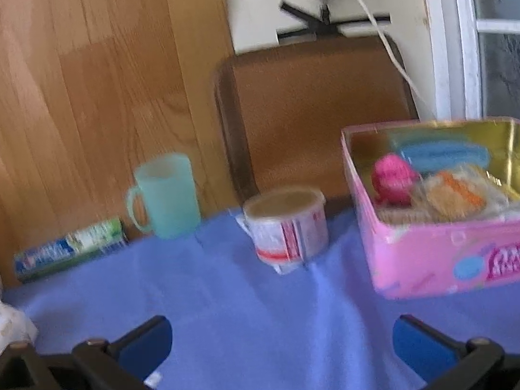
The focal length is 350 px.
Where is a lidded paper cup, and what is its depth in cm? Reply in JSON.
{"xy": [286, 225], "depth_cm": 33.1}
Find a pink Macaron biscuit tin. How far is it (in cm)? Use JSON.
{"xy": [491, 252], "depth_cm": 24.7}
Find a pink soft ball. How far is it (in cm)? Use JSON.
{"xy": [394, 178], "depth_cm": 38.3}
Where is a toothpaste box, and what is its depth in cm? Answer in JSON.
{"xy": [70, 250], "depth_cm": 43.9}
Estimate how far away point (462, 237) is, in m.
0.242
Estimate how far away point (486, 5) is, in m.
0.473
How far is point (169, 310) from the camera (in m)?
0.319
